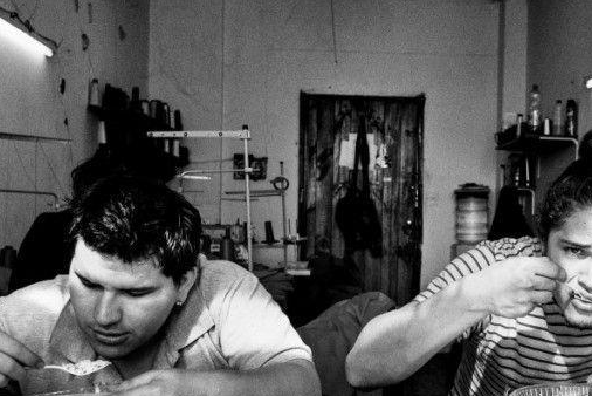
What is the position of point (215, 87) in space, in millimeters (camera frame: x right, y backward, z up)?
(-830, -8621, 1162)

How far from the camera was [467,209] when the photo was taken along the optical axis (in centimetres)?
794

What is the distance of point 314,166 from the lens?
853 centimetres

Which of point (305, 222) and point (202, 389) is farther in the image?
point (305, 222)

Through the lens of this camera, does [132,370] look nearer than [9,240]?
Yes

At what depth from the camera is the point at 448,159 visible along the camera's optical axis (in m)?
8.48

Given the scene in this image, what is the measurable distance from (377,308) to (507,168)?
6212mm

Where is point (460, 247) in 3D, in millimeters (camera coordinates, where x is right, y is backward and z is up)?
(1658, -7745, -498)

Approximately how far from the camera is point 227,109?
339 inches

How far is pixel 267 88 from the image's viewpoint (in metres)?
8.59

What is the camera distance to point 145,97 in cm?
864

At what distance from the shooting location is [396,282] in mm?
8490

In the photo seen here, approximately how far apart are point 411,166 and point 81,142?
350 cm

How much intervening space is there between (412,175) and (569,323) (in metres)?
6.62

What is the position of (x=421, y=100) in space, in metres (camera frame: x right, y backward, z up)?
(1.38, -8.55, 1.06)

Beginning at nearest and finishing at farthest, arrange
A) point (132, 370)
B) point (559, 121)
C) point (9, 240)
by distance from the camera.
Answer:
point (132, 370) → point (9, 240) → point (559, 121)

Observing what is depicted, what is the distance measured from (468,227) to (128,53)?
3777 mm

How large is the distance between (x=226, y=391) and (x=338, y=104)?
23.8 ft

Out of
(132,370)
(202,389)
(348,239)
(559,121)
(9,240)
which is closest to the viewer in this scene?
(202,389)

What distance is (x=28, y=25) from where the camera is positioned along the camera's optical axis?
5.54 m

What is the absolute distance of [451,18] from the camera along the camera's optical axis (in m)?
8.64

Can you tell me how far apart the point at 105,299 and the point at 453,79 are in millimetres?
7296

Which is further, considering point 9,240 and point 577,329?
point 9,240
